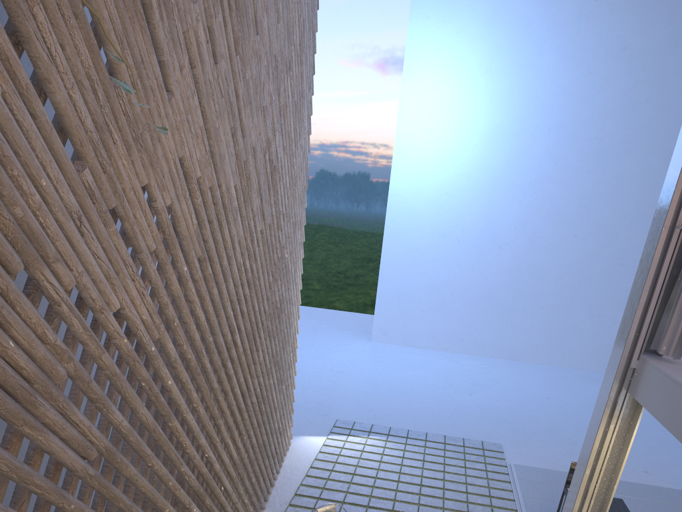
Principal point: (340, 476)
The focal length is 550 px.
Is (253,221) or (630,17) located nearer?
(253,221)

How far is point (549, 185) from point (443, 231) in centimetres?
149

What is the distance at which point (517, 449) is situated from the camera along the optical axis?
199 inches

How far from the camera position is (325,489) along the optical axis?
3.96 metres

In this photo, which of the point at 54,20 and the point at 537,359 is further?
the point at 537,359

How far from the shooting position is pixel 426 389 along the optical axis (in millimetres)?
6539

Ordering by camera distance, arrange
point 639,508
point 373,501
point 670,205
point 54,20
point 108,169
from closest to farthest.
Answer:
1. point 54,20
2. point 108,169
3. point 670,205
4. point 373,501
5. point 639,508

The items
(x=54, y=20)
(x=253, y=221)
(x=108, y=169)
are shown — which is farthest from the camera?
(x=253, y=221)

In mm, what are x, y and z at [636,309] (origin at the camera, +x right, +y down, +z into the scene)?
(1199, -680, 2225)

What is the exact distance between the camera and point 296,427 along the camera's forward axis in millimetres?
5018

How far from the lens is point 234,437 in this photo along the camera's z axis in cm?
251

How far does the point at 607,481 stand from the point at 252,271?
6.34ft

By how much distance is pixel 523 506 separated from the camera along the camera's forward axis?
158 inches

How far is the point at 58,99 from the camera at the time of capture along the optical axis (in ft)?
2.98

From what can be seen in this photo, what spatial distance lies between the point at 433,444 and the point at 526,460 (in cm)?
82

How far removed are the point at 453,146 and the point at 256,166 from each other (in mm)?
6238

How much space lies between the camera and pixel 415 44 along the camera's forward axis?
7.01 metres

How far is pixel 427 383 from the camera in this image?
6.81 metres

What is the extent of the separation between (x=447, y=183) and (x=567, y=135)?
158 cm

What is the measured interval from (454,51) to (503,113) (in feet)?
3.16

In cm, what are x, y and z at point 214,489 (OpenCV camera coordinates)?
(-52, 5, 223)

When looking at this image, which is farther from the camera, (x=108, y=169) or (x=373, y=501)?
(x=373, y=501)

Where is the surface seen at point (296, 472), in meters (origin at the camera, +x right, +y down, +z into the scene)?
(-0.34, -0.03, 4.18)
